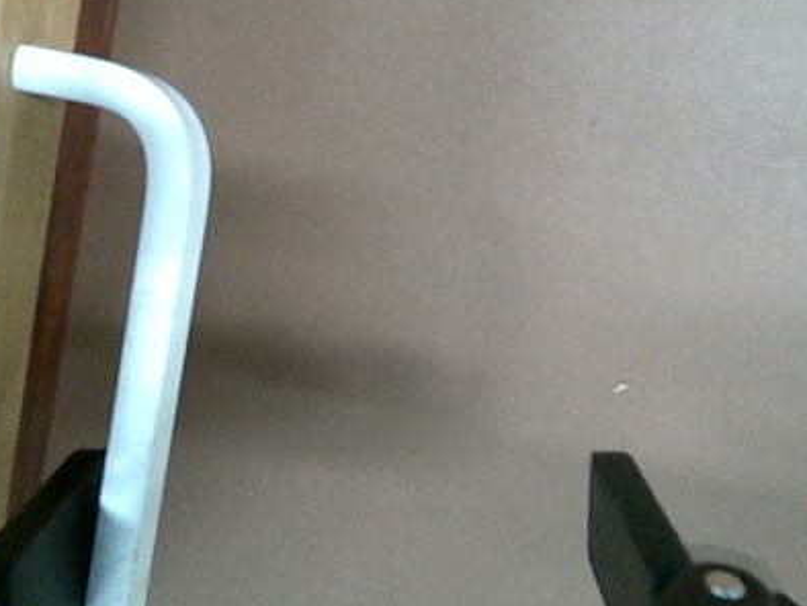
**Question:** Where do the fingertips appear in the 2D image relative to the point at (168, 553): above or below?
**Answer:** above

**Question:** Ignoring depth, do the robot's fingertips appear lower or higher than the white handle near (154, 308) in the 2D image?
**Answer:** lower

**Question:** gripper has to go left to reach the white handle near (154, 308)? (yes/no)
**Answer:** yes

